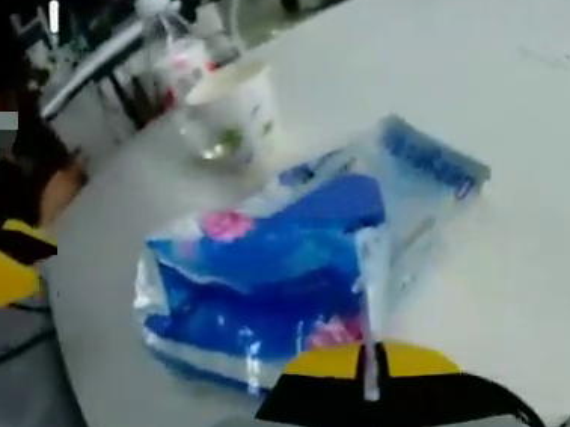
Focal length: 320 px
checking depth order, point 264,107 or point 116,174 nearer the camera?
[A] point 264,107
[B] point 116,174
A
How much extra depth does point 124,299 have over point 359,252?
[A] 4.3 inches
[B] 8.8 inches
A
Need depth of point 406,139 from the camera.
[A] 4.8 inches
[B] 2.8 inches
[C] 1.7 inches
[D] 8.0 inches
D
